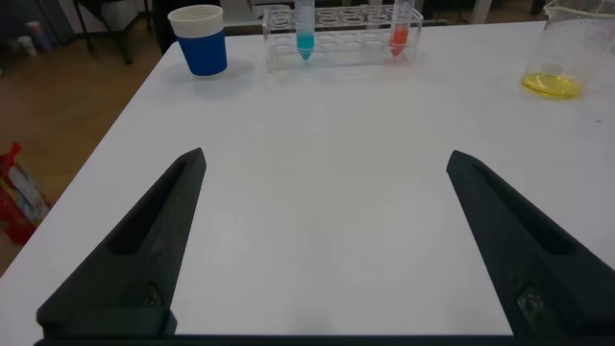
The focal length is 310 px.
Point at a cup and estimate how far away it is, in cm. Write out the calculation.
Position in the image: (197, 24)
Edges: (179, 42), (224, 38)
Span in pixels = sqrt((224 - 179)**2 + (42 - 38)**2) = 45 px
True span ~ 6.4 cm
Depth = focal length * true span / span in pixels = 310 * 6.4 / 45 = 44.1 cm
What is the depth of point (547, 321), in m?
0.077
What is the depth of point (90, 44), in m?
2.563
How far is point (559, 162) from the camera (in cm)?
32.5
